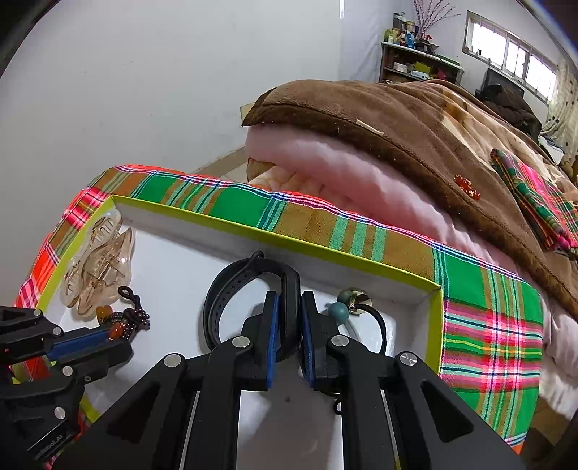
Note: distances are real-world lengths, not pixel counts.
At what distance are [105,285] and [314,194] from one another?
28.3 centimetres

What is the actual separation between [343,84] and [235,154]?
0.81 metres

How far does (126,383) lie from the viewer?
0.10 metres

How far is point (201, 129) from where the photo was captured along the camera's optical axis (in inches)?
32.48

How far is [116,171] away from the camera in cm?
24.6

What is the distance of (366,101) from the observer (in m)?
0.29

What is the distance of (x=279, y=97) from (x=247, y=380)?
1.227 feet

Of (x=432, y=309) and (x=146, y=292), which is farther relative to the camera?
(x=146, y=292)

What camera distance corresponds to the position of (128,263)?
14.4cm

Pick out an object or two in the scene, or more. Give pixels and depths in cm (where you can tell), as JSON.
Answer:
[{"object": "teal bead", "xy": [340, 311], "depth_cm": 11.8}, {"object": "black wristband", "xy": [249, 289], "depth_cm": 14.0}, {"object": "brown blanket", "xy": [415, 119], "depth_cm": 28.7}, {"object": "plaid cloth", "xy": [488, 325]}]

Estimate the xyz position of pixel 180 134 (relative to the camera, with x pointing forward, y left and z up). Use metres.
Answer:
(0.765, 0.441, 0.447)

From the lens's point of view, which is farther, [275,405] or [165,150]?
[165,150]

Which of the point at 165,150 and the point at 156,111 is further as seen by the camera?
the point at 165,150

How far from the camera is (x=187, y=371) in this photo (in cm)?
6.5

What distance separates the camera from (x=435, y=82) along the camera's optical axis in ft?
2.85

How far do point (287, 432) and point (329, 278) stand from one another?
0.09 meters

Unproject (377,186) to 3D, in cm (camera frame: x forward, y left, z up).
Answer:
(24.7, -10.9, 6.7)

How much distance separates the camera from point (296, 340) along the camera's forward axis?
10.5 centimetres
